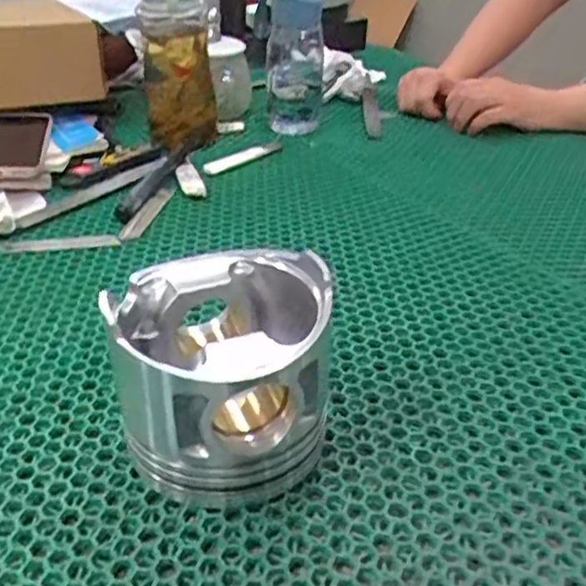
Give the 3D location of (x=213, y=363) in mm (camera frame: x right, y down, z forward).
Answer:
(-36, 32, 302)

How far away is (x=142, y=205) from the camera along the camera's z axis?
60.8 cm

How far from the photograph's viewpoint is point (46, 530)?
0.325 m

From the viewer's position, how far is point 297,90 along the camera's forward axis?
0.769 meters

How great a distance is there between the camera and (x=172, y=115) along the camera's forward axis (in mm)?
727

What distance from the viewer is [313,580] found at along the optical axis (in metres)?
0.307

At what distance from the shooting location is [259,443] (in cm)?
31.6

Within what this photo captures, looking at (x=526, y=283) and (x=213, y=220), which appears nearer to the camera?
(x=526, y=283)

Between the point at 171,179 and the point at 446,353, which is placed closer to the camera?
the point at 446,353

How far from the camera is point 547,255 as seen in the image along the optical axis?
565 millimetres

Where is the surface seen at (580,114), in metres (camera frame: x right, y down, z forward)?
(0.358, -0.222, 0.855)

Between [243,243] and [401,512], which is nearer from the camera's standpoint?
[401,512]

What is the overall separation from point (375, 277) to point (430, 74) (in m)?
0.382

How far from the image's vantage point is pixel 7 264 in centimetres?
52.9

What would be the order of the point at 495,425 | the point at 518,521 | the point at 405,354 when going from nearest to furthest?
1. the point at 518,521
2. the point at 495,425
3. the point at 405,354

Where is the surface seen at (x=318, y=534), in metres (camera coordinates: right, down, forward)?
(0.012, 0.118, 0.327)

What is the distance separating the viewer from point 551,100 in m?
0.834

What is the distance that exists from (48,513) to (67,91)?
0.573 metres

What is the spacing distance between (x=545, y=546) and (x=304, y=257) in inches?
7.25

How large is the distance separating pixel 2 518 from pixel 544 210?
57.1 cm

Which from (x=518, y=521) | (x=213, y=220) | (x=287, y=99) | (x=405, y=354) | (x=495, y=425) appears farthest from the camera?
(x=287, y=99)

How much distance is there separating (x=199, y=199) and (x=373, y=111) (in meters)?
0.324

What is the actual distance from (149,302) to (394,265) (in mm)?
245
